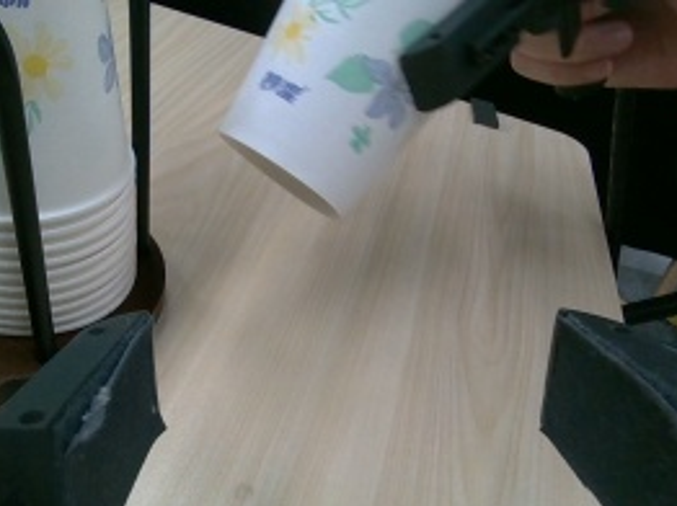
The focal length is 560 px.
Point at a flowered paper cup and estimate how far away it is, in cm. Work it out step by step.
Pixel: (321, 120)
Edges: (265, 44), (418, 120)
Apparent span = sqrt((418 - 265)**2 + (120 - 44)**2) = 171 px
Real span ~ 5.4 cm
Distance = focal length * real span / apparent span = 560 * 5.4 / 171 = 17.7 cm
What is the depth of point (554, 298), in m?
0.300
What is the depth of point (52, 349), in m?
0.190
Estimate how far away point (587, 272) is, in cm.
32.6
